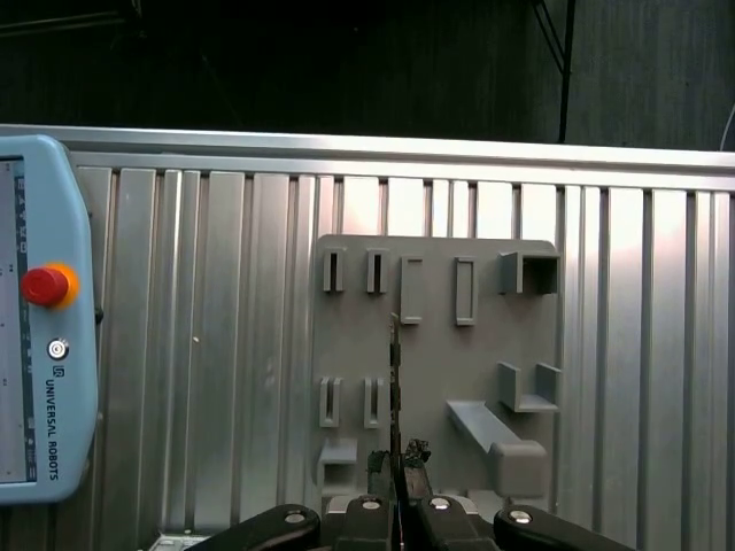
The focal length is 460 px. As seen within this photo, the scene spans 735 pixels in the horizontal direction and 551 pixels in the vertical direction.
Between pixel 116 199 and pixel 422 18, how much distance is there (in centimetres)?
115.2

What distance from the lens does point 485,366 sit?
0.39 m

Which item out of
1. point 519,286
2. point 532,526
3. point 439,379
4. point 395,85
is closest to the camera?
point 532,526

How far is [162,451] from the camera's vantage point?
15.55 inches

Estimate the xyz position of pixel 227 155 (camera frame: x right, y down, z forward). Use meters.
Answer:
(-0.124, -0.113, 0.407)

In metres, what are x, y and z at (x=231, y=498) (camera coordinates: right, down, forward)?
(-0.117, 0.189, 0.394)

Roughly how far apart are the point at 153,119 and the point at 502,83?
96.9 centimetres

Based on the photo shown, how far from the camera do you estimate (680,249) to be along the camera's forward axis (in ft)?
1.33

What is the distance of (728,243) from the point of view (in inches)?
16.09

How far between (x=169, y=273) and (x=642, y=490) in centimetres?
46.0

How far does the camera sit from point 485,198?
0.41 meters

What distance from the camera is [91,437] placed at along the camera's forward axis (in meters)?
0.36

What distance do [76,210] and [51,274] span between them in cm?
5.5

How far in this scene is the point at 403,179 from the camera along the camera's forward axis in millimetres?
405

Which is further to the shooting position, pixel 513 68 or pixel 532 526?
pixel 513 68

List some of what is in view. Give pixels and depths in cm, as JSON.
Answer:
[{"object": "light blue teach pendant", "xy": [46, 346], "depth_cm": 35.6}]

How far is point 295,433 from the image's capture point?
39.6 cm

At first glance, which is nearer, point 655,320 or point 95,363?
point 95,363
